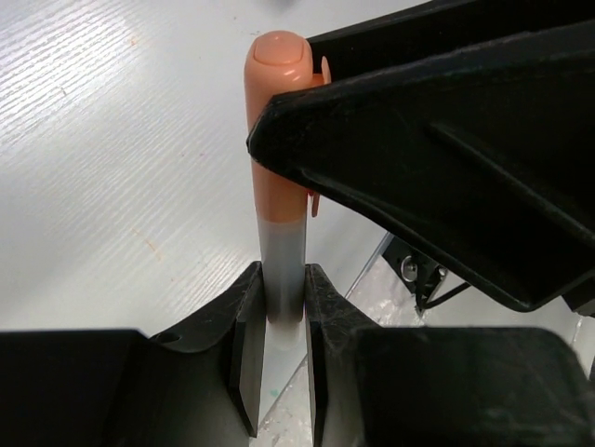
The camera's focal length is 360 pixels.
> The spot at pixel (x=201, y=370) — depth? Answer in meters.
I'd estimate 0.047 m.
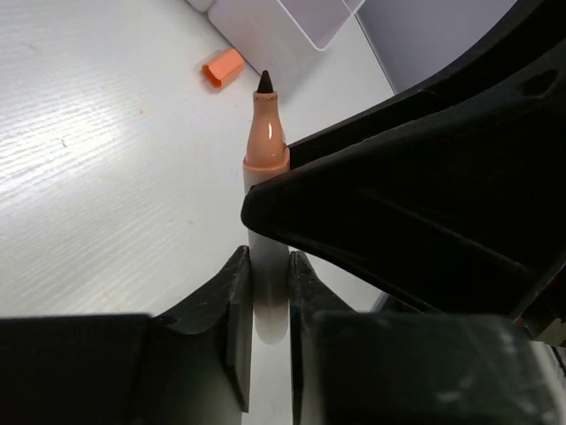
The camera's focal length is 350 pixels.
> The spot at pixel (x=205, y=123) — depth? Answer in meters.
I'd estimate 0.297 m.
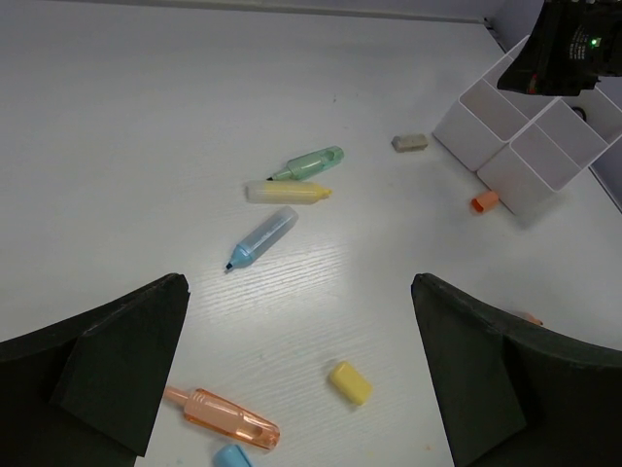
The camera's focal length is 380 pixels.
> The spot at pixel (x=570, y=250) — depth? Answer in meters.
I'd estimate 0.568 m.
